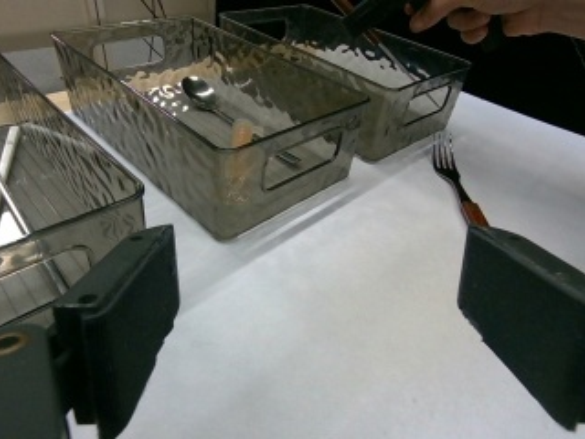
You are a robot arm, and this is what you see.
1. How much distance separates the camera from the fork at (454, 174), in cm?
Looking through the camera, the fork at (454, 174) is about 38.8 centimetres away.
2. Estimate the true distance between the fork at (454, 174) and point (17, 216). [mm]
The real-world distance between the fork at (454, 174) and point (17, 216) is approximately 370 millimetres.
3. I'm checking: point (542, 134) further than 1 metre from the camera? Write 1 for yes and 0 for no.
0
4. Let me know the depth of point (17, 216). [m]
From the lens, point (17, 216) is about 0.271 metres away.
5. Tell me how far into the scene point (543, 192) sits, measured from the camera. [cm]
Along the camera's viewing axis, point (543, 192) is 38.9 centimetres out.
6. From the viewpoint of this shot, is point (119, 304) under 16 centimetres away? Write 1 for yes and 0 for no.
1
